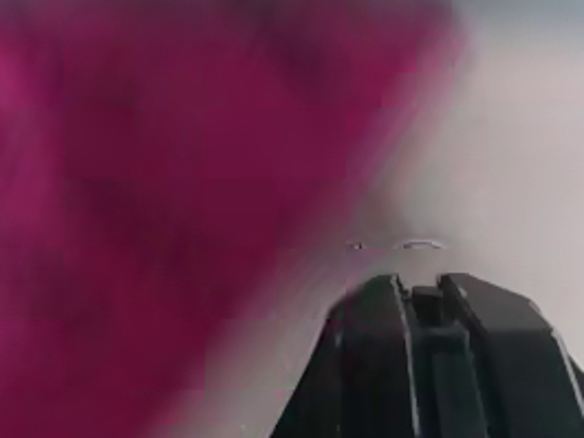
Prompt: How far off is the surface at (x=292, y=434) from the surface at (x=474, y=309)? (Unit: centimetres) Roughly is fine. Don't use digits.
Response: two centimetres

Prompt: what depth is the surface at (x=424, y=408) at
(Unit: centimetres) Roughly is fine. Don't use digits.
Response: seven centimetres

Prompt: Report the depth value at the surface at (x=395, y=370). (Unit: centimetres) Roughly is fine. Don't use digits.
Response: seven centimetres

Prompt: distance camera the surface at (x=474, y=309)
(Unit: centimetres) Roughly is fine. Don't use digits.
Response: eight centimetres

